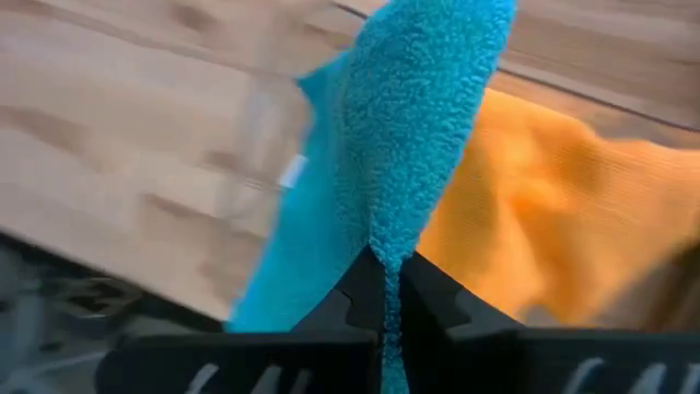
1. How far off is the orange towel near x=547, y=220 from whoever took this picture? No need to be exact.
Roughly 9 inches from the viewpoint.
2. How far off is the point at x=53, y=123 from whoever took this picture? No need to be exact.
Roughly 13 inches from the viewpoint.
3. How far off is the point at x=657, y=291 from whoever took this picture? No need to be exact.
Roughly 10 inches from the viewpoint.
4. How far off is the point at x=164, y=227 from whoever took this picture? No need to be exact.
Roughly 13 inches from the viewpoint.
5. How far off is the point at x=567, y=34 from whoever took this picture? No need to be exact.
Roughly 9 inches from the viewpoint.
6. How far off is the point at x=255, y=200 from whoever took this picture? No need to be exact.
Roughly 12 inches from the viewpoint.
